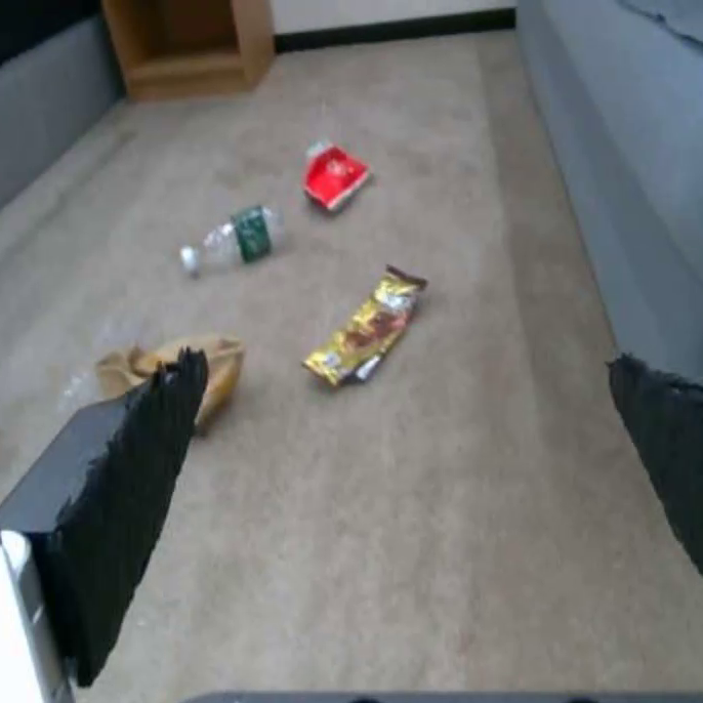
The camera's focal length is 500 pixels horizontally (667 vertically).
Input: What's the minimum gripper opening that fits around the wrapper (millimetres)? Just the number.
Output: 76
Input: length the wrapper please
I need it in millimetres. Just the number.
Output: 200
